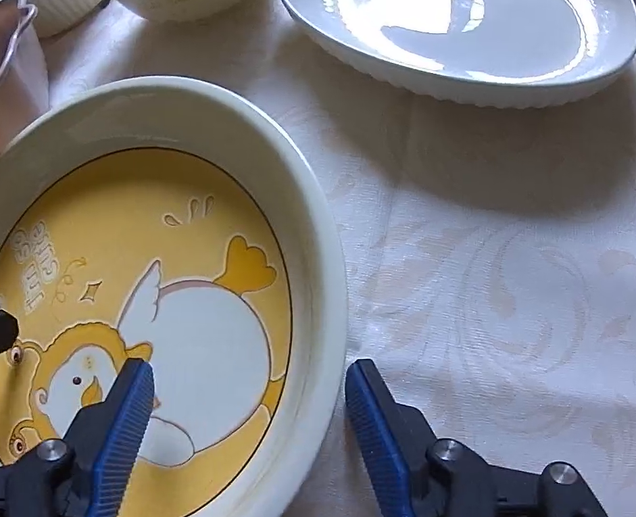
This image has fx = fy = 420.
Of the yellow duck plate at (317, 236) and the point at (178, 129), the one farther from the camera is the point at (178, 129).
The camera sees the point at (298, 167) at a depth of 4 inches.
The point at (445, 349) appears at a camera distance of 5 inches.
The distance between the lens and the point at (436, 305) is 5 inches.
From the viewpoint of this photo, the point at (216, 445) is 5 inches away.
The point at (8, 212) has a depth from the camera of 6 inches.
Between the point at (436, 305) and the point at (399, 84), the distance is 3 inches.
